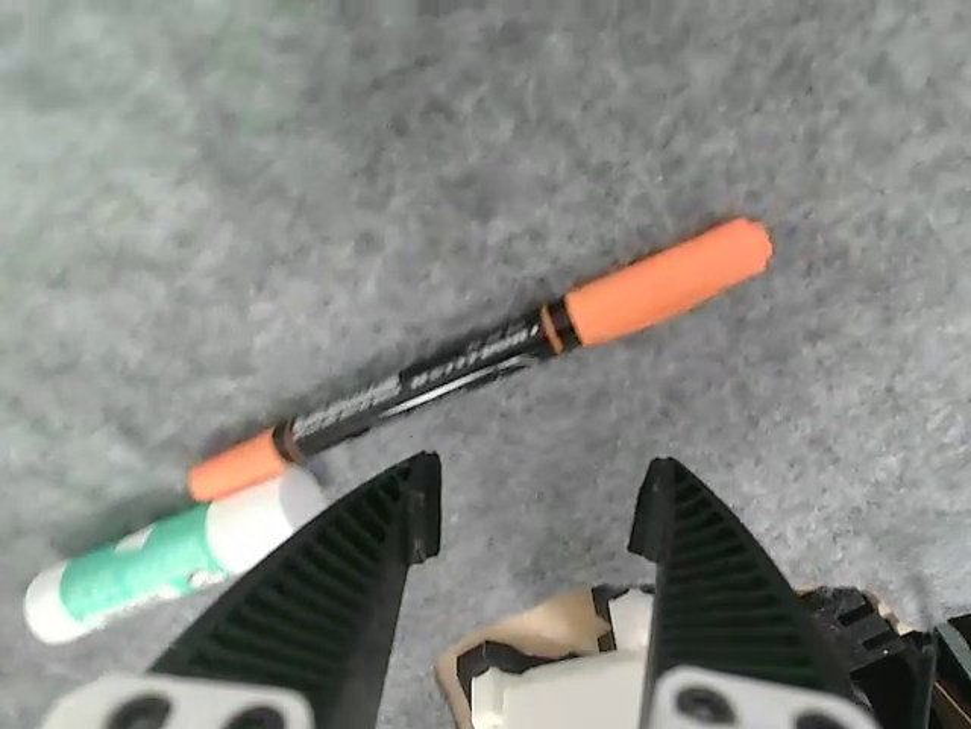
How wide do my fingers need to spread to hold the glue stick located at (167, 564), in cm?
1.8 cm
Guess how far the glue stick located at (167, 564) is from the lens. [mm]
164 mm
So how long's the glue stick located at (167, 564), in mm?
84 mm
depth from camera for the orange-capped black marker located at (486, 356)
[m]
0.148 m
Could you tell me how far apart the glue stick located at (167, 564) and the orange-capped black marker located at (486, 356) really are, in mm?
92 mm
